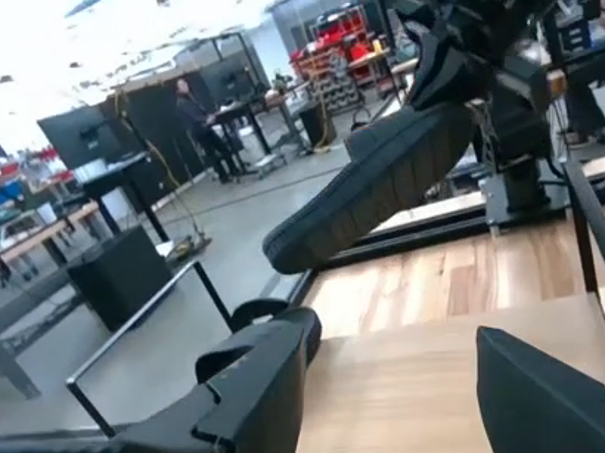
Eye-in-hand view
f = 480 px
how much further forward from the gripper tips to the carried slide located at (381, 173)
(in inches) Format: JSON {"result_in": 13.1}
